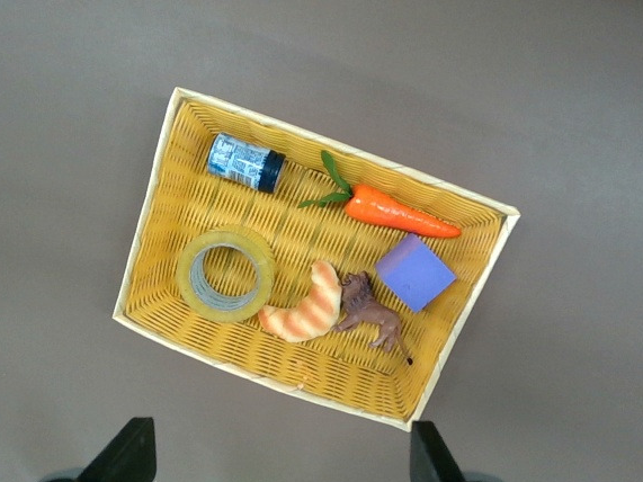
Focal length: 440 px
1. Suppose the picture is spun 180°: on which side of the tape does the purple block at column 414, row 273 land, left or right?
left
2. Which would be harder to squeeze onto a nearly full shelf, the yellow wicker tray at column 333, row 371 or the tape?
the yellow wicker tray
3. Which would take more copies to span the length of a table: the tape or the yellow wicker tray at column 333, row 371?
the tape
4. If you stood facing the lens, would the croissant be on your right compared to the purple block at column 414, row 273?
yes
